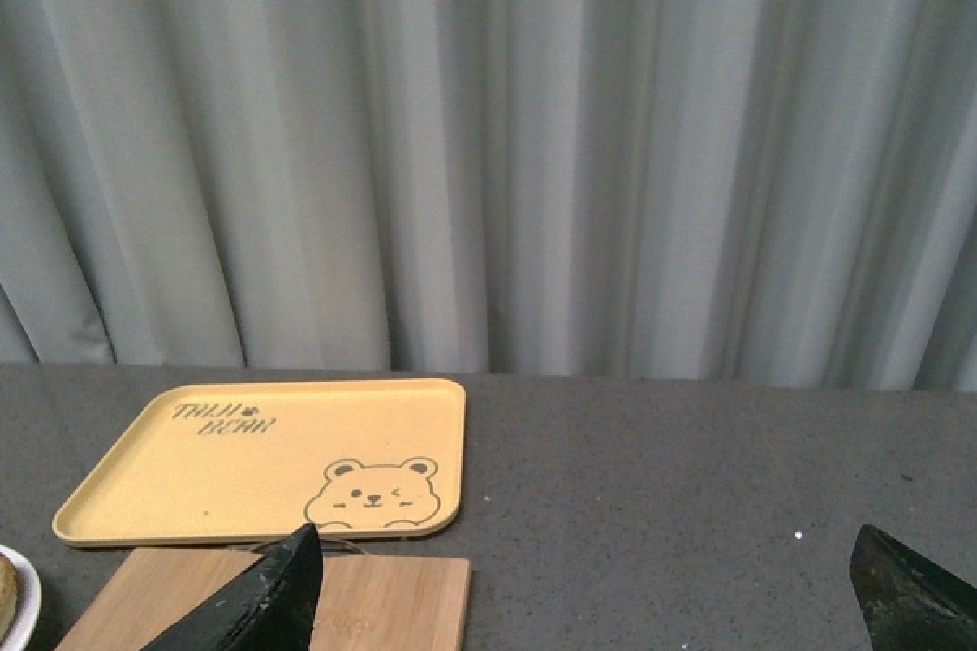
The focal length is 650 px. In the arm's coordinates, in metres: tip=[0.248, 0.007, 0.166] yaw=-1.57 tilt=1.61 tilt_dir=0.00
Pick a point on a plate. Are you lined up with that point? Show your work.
Plate: at (17, 640)
Spot straight below the gripper: below the image
Error right in the image ≈ -0.314 m
Error up in the image ≈ 0.190 m
Image right, in the arm's axes = (cos(yaw), sin(yaw)) = (cos(-1.57), sin(-1.57)) = (0.001, -1.000)
Image up, in the arm's axes = (-sin(yaw), cos(yaw)) = (1.000, 0.001)
Move = error right × image right + error up × image up = -0.314 × (0.001, -1.000) + 0.190 × (1.000, 0.001) = (0.190, 0.314) m
New position = tip + move = (0.248, 0.007) + (0.190, 0.314) = (0.438, 0.321) m
Distance to move = √(0.190² + 0.314²) = 0.367 m
Lined up (within 0.02 m)? 0.367 ≥ 0.02, so no
